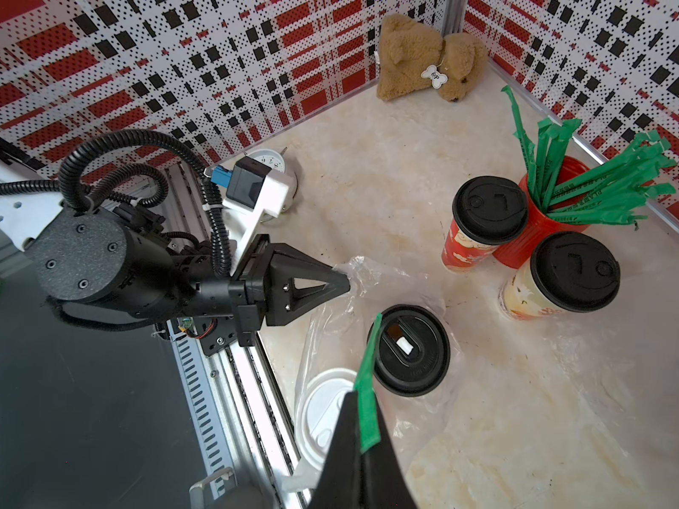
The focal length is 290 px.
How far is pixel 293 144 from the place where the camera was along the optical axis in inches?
25.44

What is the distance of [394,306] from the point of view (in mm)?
308

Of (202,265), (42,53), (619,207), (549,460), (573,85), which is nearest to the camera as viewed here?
(202,265)

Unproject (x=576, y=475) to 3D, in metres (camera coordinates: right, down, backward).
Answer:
(0.325, 0.283, -0.378)

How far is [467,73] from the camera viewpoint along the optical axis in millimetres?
534

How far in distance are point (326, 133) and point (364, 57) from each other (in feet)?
0.705

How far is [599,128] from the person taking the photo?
0.552 meters

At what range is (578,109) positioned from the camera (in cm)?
57.1

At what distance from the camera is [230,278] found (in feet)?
0.859

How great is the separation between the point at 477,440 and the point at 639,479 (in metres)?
0.209

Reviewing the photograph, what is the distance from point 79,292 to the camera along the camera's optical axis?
19.2 cm

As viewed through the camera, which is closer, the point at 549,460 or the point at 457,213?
the point at 457,213

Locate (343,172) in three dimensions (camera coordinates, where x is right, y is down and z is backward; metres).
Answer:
(0.011, -0.161, -0.602)

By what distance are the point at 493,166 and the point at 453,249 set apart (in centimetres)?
25.6

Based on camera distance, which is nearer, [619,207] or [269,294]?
[269,294]

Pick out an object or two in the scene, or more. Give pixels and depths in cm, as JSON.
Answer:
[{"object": "black-lid cup", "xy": [410, 348], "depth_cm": 29.6}]

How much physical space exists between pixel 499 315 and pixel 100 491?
67.2 cm

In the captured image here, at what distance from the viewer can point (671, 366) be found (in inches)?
15.93
